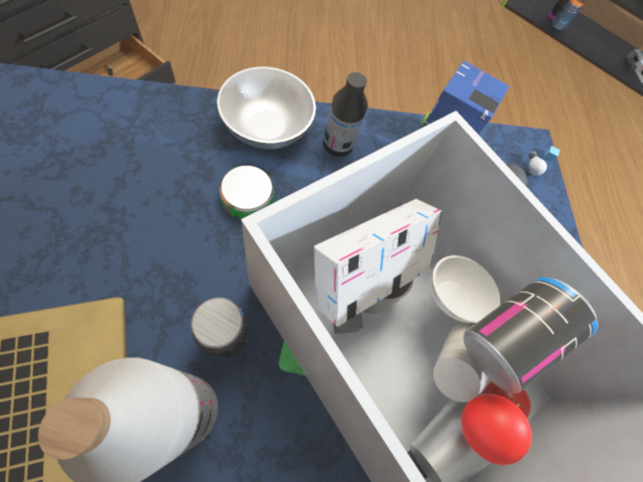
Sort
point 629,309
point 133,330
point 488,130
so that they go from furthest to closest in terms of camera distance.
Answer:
point 488,130 → point 133,330 → point 629,309

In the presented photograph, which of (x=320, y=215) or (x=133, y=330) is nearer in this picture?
(x=320, y=215)

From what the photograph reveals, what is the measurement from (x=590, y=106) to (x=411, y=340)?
185.3 centimetres

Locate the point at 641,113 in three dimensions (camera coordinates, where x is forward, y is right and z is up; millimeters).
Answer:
(1807, 1565, 622)

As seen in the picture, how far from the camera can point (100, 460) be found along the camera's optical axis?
0.739ft

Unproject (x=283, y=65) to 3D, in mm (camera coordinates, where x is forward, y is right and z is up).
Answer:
(1592, -164, 756)

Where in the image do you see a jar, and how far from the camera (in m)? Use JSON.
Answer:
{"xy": [219, 328], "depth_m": 0.429}

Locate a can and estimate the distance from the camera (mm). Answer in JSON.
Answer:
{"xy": [530, 332], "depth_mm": 354}

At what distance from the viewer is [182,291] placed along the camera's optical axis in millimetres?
543

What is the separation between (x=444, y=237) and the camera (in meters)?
0.585

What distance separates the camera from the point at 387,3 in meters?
1.857

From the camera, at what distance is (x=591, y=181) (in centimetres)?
158.6

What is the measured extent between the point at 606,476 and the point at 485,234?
284 millimetres

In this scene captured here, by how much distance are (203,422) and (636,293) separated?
5.439ft

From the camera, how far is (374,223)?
0.430 meters

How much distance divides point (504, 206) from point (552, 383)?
0.284m

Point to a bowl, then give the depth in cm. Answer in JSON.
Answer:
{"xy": [464, 289], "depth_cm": 53.0}

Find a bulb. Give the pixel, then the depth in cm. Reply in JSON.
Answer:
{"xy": [536, 165], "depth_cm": 70.4}

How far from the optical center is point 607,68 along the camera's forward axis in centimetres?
188.2

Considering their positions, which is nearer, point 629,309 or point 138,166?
point 629,309

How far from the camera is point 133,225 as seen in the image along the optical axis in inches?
22.48
